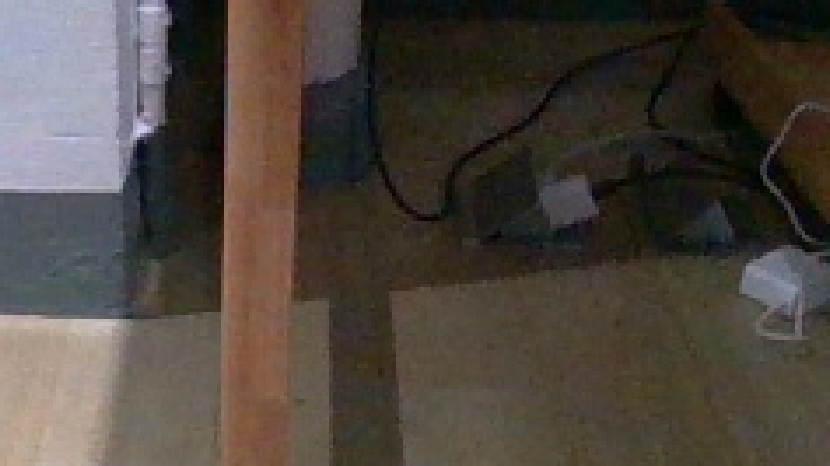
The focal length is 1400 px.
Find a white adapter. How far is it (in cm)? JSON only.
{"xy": [789, 282], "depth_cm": 115.2}
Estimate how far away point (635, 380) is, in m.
1.05
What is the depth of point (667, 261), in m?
1.20
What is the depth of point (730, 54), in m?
1.48
